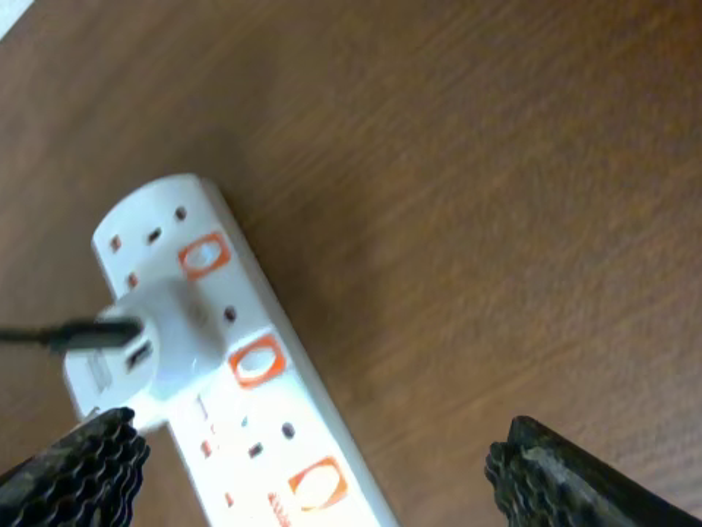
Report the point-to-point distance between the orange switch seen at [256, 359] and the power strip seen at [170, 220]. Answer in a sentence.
It's about 0.080 metres.
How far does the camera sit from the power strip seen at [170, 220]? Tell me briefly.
Roughly 0.221 metres.
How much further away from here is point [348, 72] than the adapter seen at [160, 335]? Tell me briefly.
Looks like 0.055 metres.
